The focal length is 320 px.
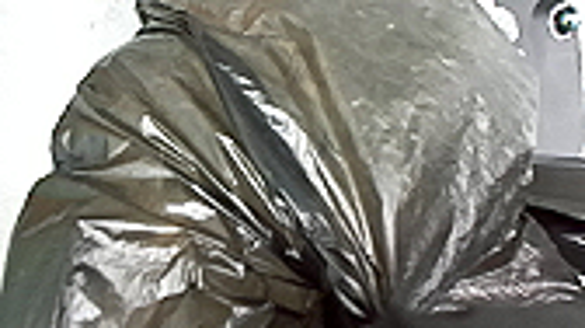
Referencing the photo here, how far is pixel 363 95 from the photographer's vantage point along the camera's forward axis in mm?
128

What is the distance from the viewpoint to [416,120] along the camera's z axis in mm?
128

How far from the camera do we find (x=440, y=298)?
0.13 meters

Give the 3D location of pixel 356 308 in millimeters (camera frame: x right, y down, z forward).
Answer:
(23, 52, 112)

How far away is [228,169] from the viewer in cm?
12.7

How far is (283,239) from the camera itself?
0.414 ft

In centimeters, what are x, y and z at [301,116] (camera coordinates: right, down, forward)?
(0.3, -1.8, 12.3)

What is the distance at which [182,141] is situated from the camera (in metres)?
0.13

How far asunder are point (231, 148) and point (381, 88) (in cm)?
6.6

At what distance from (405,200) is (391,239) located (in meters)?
0.01

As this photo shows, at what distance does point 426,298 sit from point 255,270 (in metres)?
0.07

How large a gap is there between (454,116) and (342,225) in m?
0.07

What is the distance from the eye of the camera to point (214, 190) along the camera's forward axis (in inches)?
5.04

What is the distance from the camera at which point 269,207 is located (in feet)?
0.41

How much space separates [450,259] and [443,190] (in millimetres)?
28

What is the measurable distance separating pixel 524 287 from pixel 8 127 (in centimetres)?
78.6

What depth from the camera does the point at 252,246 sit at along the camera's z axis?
126 mm

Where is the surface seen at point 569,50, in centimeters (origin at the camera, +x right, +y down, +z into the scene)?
(44.9, -18.4, 51.2)
